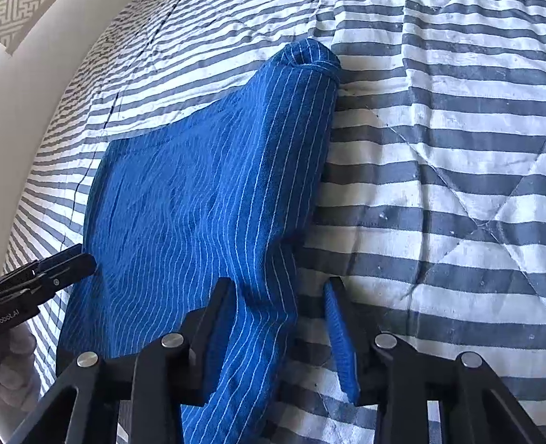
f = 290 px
Along the depth axis, the surface at [113, 70] lies beyond the surface at [255, 200] by 0.26m.
The camera's distance to the surface at [74, 88] is greater than its distance to the surface at [218, 97] by 0.30m.
In camera coordinates, the surface at [422, 166] has a depth of 0.12m.
